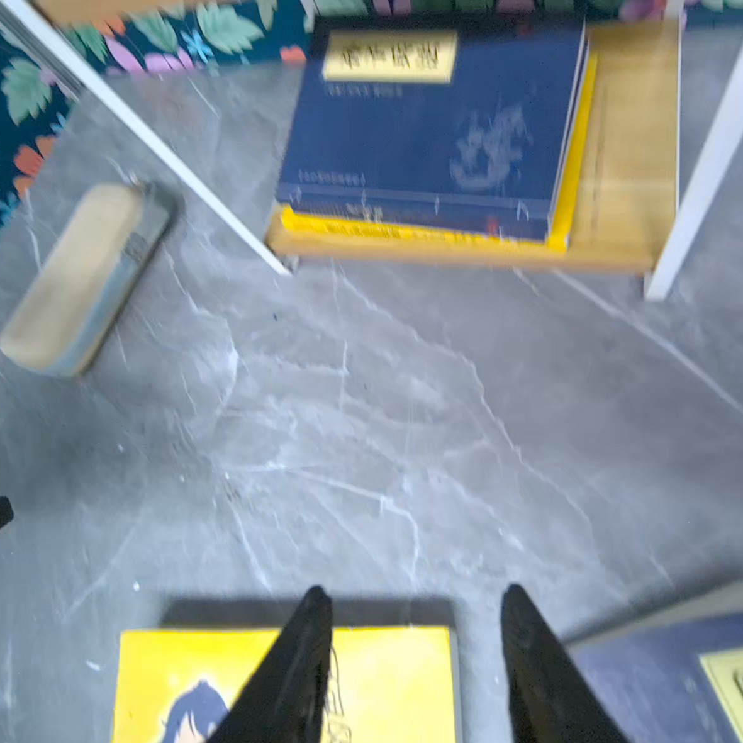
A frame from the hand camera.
To place the navy top book at (431, 129) at the yellow book at (184, 672), the robot would have to move it horizontally to the left in the image.
Along the image's vertical axis, the yellow book at (184, 672) is displaced from the navy top book at (431, 129) in this direction: down.
